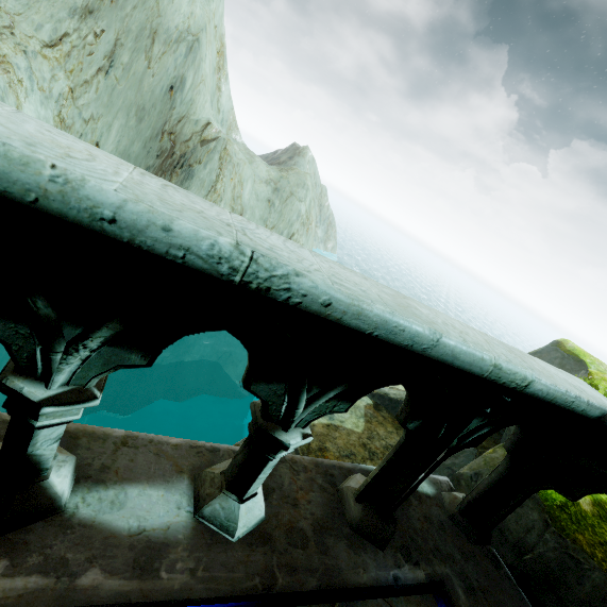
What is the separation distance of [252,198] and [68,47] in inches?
451

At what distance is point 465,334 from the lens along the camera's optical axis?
59.7 inches

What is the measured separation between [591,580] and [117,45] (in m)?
23.9

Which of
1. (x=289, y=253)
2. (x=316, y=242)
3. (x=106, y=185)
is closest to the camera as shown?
(x=106, y=185)

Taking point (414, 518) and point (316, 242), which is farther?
point (316, 242)

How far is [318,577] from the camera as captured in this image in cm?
166

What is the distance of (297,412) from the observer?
1.44 m

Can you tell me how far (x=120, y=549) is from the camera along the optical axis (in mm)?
1343

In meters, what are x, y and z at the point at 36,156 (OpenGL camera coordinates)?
(-0.55, 0.30, -0.69)

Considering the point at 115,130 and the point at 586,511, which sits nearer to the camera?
the point at 586,511

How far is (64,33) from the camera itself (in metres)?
16.0

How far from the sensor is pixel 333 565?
1.75 m

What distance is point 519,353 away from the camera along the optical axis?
6.18 feet

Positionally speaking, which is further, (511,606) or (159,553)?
(511,606)

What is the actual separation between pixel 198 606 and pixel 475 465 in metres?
2.60

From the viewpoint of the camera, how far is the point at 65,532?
4.25ft

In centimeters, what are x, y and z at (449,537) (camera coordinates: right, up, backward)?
(97, -156, -234)

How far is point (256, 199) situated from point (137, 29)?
10.4m

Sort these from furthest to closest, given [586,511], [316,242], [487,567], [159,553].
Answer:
[316,242] > [586,511] > [487,567] > [159,553]

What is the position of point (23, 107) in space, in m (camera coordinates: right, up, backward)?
(-12.63, 8.87, -15.01)

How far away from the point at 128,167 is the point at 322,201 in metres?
39.2

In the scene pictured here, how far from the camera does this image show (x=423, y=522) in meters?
2.33

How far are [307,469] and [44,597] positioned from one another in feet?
4.46
